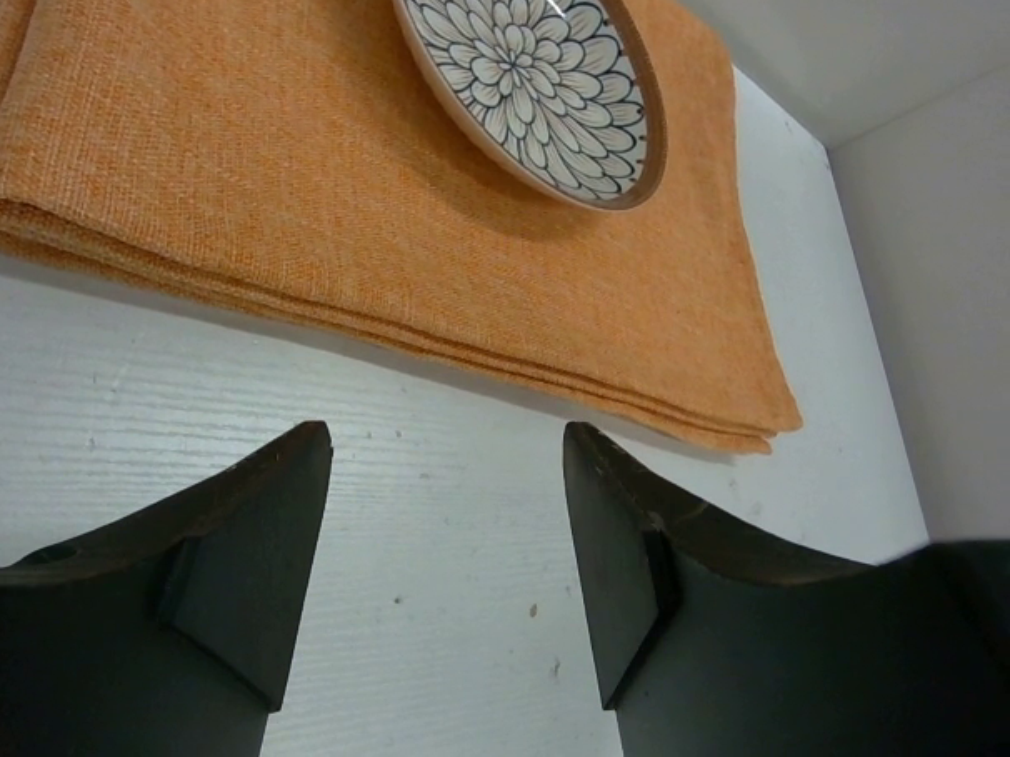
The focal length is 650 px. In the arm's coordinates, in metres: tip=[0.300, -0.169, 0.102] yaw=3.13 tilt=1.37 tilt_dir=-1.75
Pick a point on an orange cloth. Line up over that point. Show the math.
Orange cloth: pixel (219, 130)
Going straight down, the gripper lands at: (278, 507)
Error right in the image ≈ -0.047 m
Error up in the image ≈ 0.120 m
Image right, in the arm's axes = (cos(yaw), sin(yaw)) = (cos(3.13), sin(3.13)) = (-1.000, 0.012)
Image up, in the arm's axes = (-sin(yaw), cos(yaw)) = (-0.012, -1.000)
Move = error right · image right + error up · image up = -0.047 · (-1.000, 0.012) + 0.120 · (-0.012, -1.000) = (0.046, -0.121) m
Target = tip + move = (0.300, -0.169) + (0.046, -0.121) = (0.346, -0.290) m
Length of the move = √(0.046² + (-0.121)²) = 0.129 m
Lined up before the move (within 0.02 m)? 0.129 ≥ 0.02, so no
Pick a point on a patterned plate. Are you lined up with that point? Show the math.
Patterned plate: pixel (527, 44)
Going straight down, the gripper lands at: (278, 507)
Error right in the image ≈ 0.105 m
Error up in the image ≈ 0.275 m
Image right, in the arm's axes = (cos(yaw), sin(yaw)) = (cos(3.13), sin(3.13)) = (-1.000, 0.012)
Image up, in the arm's axes = (-sin(yaw), cos(yaw)) = (-0.012, -1.000)
Move = error right · image right + error up · image up = 0.105 · (-1.000, 0.012) + 0.275 · (-0.012, -1.000) = (-0.108, -0.274) m
Target = tip + move = (0.300, -0.169) + (-0.108, -0.274) = (0.192, -0.443) m
Length of the move = √((-0.108)² + (-0.274)²) = 0.295 m
Lined up (within 0.02 m)? 0.295 ≥ 0.02, so no
